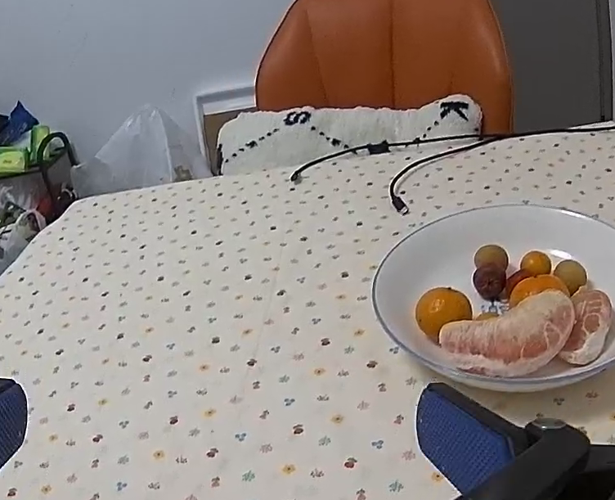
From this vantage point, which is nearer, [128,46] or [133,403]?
[133,403]

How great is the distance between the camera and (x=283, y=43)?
1.071 meters

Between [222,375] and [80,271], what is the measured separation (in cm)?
25.3

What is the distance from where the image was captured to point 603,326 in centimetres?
36.1

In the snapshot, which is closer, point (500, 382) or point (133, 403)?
point (500, 382)

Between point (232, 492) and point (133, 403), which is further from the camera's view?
point (133, 403)

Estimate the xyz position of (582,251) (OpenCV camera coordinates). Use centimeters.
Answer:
(21.5, 0.2, 44.3)

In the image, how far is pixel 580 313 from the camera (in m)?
0.376

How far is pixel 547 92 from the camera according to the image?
181.9cm

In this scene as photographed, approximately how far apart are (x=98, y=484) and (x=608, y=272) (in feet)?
1.261

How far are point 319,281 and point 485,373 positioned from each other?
186 millimetres

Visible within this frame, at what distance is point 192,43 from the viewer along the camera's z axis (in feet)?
6.067

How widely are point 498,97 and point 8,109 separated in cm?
178.7

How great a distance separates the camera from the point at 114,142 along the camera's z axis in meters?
1.769

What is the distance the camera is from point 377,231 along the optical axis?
56.9 centimetres

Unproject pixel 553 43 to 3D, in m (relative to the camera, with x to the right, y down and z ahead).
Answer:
(0.789, -0.632, 1.738)

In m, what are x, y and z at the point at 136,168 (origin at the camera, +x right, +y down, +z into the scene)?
(-0.513, -0.249, 1.791)

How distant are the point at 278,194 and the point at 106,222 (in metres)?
0.208

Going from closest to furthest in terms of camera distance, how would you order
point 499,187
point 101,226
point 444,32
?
point 499,187, point 101,226, point 444,32

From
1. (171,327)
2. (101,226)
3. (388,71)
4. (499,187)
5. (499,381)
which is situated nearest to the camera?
(499,381)

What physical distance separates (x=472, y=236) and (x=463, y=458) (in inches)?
15.36

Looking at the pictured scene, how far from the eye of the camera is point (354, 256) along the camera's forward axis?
539 millimetres

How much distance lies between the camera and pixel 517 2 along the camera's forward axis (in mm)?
1686
